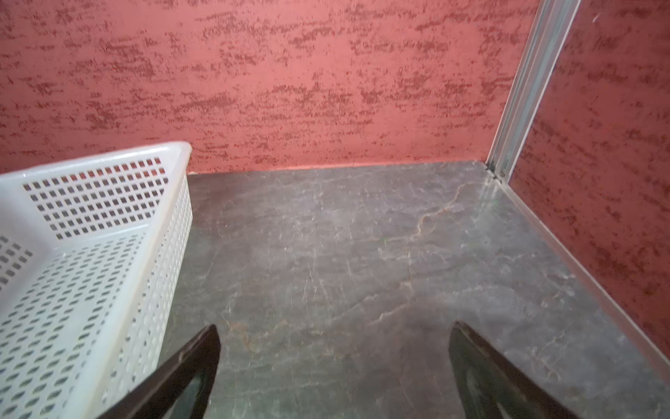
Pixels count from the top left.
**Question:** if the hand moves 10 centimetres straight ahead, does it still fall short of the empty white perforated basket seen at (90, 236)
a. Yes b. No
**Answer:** a

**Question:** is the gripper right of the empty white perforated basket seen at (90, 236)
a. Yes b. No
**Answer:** a

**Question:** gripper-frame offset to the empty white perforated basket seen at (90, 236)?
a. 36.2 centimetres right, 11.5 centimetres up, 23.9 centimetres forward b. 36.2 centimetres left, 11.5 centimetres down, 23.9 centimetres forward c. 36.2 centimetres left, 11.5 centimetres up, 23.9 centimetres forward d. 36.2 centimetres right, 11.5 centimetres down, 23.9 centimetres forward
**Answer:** b

